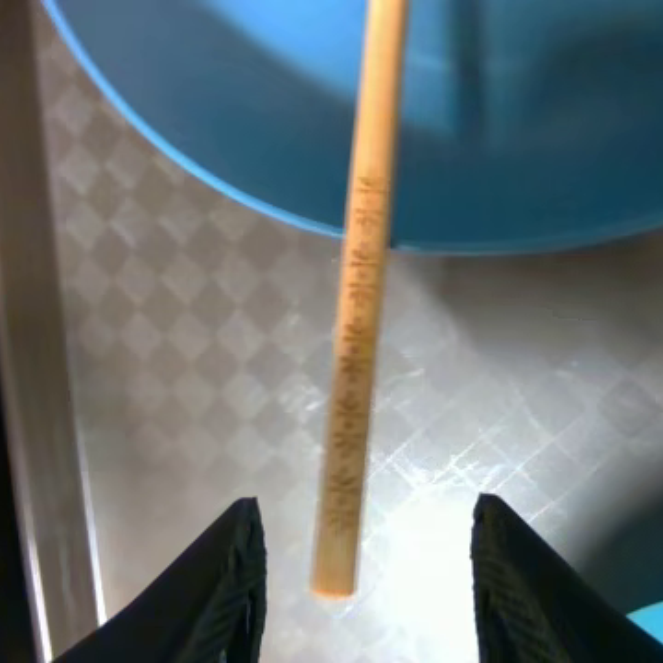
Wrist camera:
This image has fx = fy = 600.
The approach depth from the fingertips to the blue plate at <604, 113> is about 6.7 cm.
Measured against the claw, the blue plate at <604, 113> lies right.
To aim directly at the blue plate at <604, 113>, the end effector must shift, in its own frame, up.
